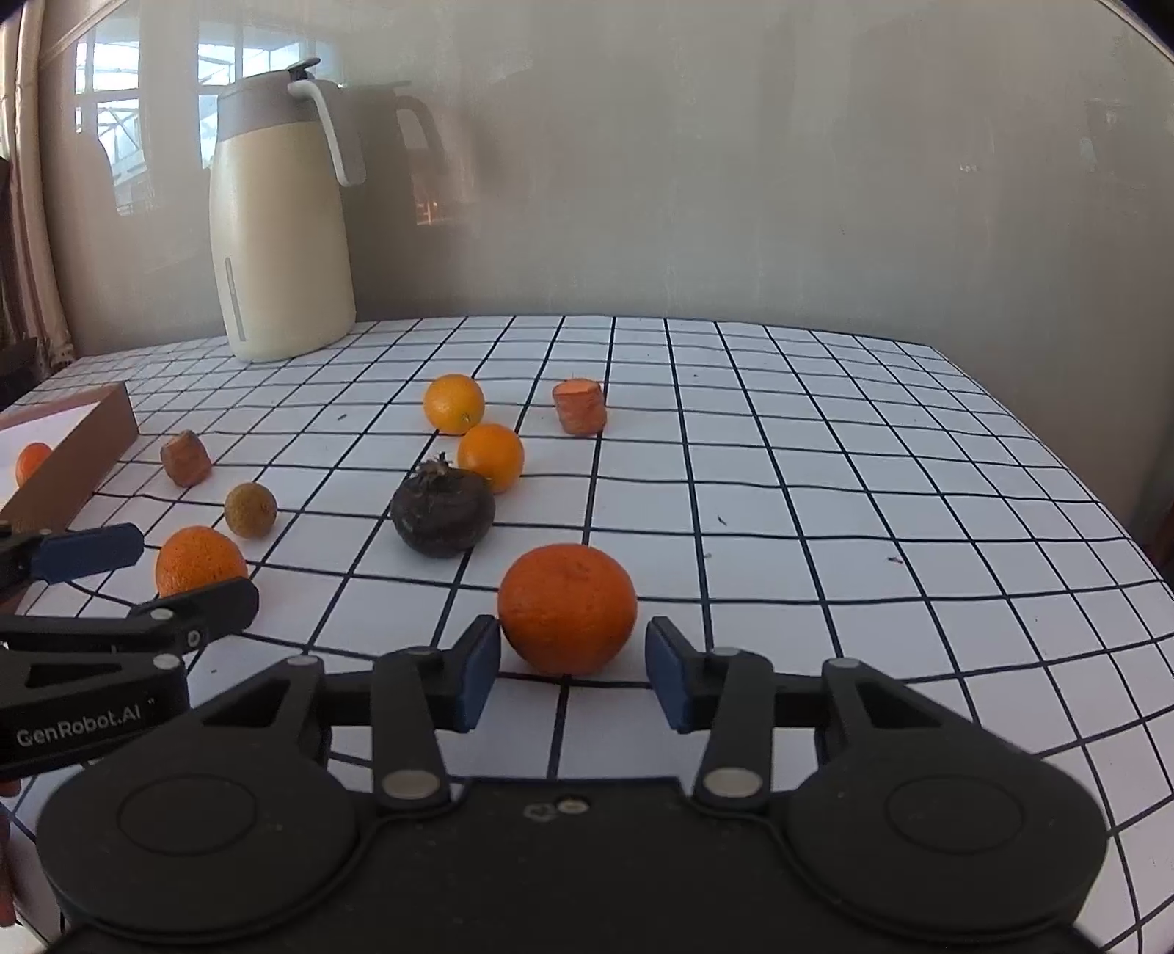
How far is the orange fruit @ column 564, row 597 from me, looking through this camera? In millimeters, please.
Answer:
From where the picture was taken, the orange fruit @ column 564, row 597 is about 138 mm away.
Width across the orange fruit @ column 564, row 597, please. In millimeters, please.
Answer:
The orange fruit @ column 564, row 597 is roughly 37 mm across.
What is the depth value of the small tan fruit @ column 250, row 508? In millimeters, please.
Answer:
From the lens, the small tan fruit @ column 250, row 508 is about 216 mm away.
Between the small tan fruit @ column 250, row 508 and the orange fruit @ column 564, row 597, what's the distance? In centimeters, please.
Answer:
The small tan fruit @ column 250, row 508 and the orange fruit @ column 564, row 597 are 16.4 cm apart.
